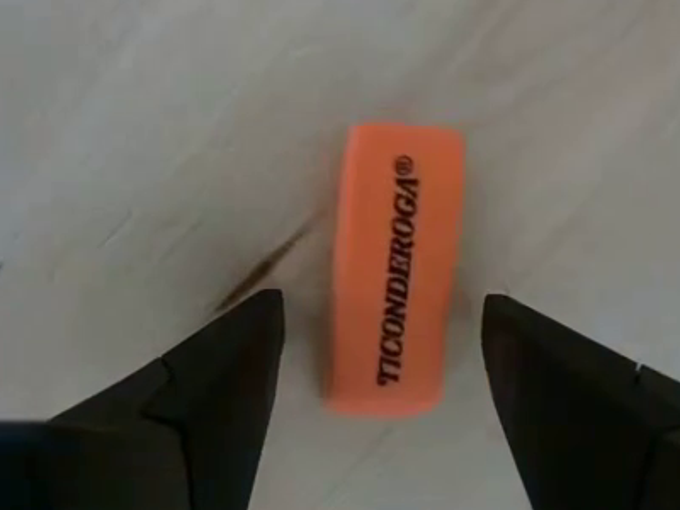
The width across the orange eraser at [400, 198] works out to 20mm.
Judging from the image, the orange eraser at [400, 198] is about 50mm long.
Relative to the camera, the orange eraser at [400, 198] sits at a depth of 91mm.
